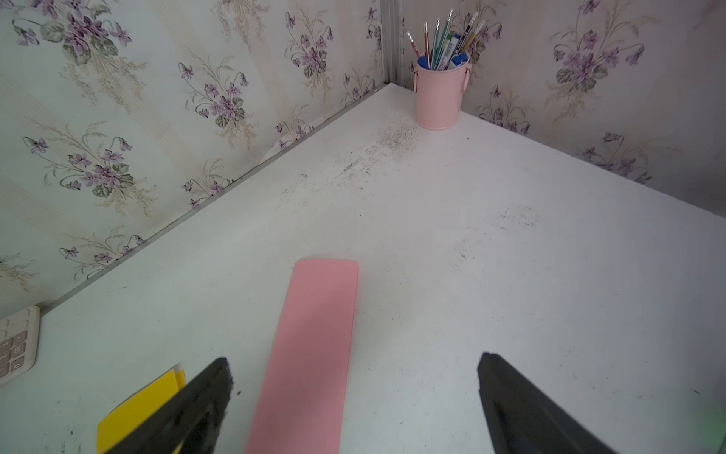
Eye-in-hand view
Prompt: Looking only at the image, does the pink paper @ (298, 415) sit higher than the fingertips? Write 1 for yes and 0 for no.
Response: 0.

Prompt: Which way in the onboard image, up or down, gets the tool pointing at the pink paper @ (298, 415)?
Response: Down.

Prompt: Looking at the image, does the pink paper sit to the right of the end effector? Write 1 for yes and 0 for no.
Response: 0

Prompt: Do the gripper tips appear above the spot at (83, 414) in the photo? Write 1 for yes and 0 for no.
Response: 1.

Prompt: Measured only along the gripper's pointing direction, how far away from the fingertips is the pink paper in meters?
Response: 0.110 m.

